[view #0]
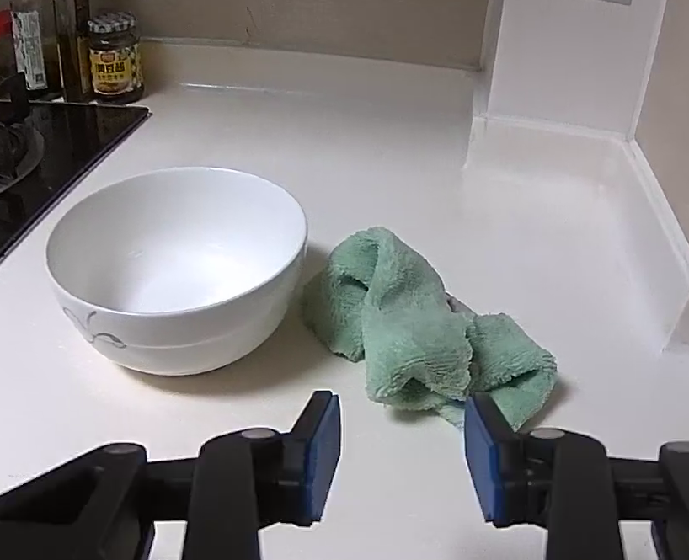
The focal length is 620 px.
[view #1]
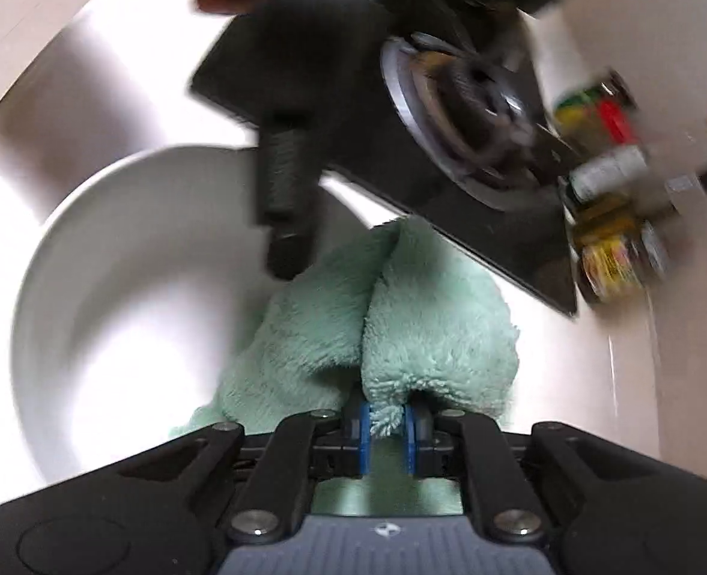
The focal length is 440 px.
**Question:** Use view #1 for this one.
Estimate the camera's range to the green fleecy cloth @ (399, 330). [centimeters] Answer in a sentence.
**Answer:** The depth of the green fleecy cloth @ (399, 330) is 11.5 centimetres.

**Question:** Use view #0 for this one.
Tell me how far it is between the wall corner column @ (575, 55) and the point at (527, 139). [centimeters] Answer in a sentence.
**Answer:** The distance from the wall corner column @ (575, 55) to the point at (527, 139) is 9.3 centimetres.

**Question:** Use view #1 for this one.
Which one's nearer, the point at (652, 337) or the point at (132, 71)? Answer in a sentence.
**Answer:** Of the point at (652, 337) and the point at (132, 71), the shallower in depth is the point at (132, 71).

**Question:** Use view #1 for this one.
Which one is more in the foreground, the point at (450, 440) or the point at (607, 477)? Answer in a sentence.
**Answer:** Comparing the point at (450, 440) and the point at (607, 477), the smaller distance from the camera belongs to the point at (607, 477).

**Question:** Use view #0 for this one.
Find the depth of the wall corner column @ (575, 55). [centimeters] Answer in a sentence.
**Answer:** The wall corner column @ (575, 55) has a depth from the camera of 51.3 centimetres.

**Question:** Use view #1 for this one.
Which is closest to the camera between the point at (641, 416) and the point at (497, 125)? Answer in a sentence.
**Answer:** Out of the point at (641, 416) and the point at (497, 125), closest to the camera is the point at (497, 125).

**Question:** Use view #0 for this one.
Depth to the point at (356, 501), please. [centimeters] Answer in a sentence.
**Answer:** Along the camera's viewing axis, the point at (356, 501) is 29.8 centimetres out.

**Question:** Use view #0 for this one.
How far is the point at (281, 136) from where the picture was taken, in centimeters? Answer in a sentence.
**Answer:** From where the picture was taken, the point at (281, 136) is about 63.1 centimetres away.

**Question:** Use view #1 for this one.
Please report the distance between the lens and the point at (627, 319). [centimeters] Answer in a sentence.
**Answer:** Along the camera's viewing axis, the point at (627, 319) is 45.9 centimetres out.

